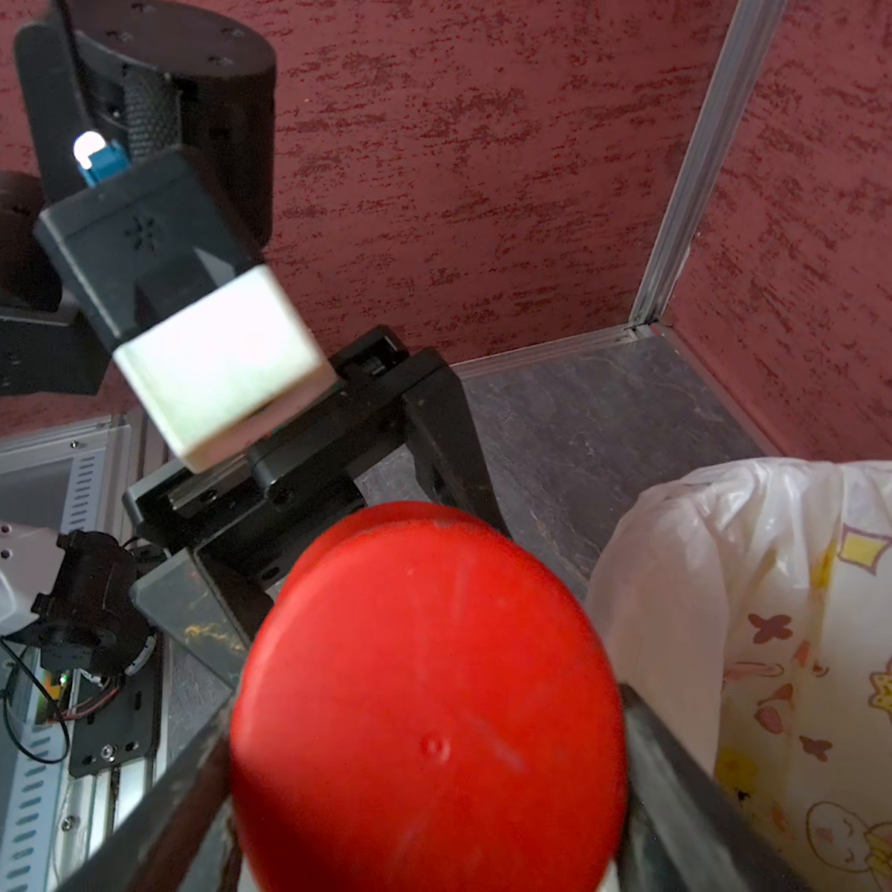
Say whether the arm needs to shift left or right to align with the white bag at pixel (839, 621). Right, I think.
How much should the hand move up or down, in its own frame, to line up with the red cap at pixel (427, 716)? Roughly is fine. It's 18 millimeters up.
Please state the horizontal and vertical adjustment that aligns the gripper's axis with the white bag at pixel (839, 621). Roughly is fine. Go 210 millimeters right and 103 millimeters down.
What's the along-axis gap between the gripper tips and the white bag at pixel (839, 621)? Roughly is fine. It's 127 millimeters.
